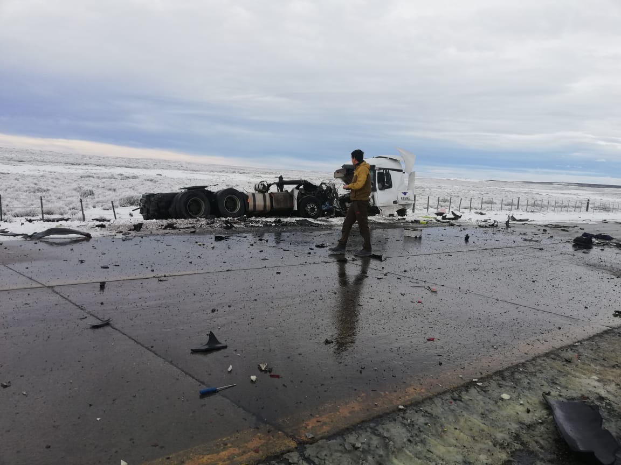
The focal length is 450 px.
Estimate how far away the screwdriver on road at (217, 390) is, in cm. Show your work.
Endpoints: (199, 393), (235, 384)
True size ~ 26.8 cm
Apparent size = sqrt((235 - 199)**2 + (393 - 384)**2) = 37 px
Depth = focal length * true size / apparent size = 450 * 26.8 / 37 = 325.9 cm
